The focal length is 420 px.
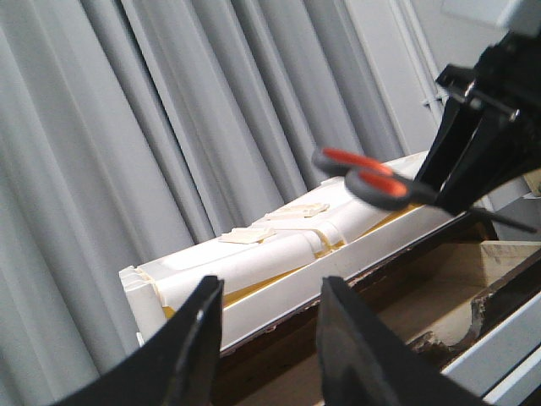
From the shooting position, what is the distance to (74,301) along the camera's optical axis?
2.559 ft

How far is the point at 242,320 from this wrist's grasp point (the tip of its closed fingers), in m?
0.22

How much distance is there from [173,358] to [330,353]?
0.144 feet

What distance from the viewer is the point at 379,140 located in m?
1.09

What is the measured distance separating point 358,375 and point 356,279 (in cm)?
28.9

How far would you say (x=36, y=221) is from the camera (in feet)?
2.56

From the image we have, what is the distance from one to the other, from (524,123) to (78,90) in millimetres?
766

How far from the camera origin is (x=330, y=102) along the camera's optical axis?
1028mm

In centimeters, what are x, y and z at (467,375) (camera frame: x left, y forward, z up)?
(-11.9, 25.5, -11.5)

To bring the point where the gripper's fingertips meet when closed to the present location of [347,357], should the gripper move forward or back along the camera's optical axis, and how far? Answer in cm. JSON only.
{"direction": "back", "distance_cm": 2.9}

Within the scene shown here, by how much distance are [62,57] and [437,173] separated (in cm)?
74.5

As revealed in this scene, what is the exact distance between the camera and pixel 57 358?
722 mm

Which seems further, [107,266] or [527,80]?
[107,266]

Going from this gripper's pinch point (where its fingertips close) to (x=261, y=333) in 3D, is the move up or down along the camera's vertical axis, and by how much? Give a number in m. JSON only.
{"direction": "down", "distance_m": 0.081}

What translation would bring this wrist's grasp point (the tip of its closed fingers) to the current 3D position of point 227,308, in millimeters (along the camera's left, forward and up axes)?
(33, 206, -61)

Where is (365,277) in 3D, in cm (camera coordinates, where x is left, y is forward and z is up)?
(-8.2, 36.0, -7.8)

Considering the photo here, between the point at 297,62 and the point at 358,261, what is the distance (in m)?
0.75

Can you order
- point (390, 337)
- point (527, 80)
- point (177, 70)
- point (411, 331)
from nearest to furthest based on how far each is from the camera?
point (390, 337) → point (527, 80) → point (411, 331) → point (177, 70)

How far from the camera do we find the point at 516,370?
239mm

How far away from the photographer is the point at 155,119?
82.5 cm

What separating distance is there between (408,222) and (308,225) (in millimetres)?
94

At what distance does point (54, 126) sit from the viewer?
0.77 meters

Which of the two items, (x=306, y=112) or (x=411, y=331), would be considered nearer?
(x=411, y=331)

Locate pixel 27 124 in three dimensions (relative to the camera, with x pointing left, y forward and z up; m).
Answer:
(0.437, 0.755, 0.110)

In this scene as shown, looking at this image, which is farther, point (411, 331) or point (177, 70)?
point (177, 70)

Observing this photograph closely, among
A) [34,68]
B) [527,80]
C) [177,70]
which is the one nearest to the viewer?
[527,80]

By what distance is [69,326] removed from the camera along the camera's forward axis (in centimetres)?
75.3
